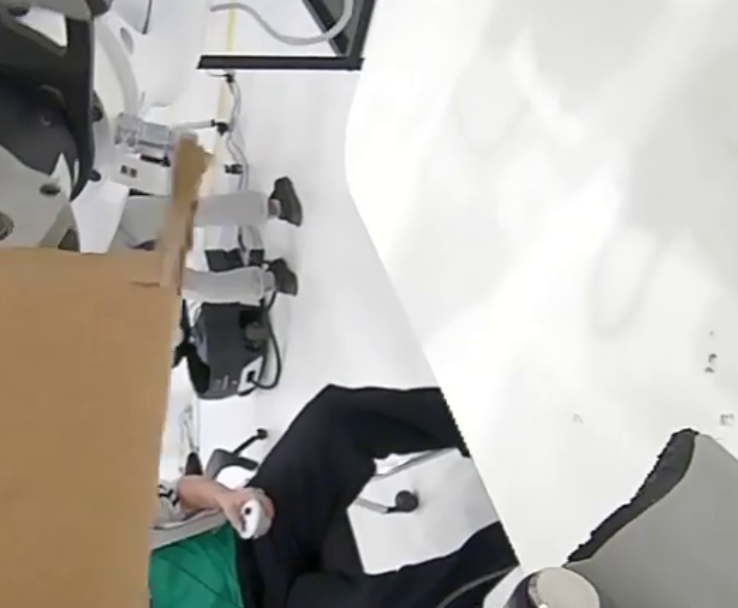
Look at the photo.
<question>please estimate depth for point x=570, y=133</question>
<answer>13.3 inches</answer>
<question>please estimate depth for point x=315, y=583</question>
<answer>45.7 inches</answer>
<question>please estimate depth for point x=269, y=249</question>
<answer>132.8 inches</answer>
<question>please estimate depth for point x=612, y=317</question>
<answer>12.4 inches</answer>
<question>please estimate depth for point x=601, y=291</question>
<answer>12.7 inches</answer>
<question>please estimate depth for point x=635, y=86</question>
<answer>11.8 inches</answer>
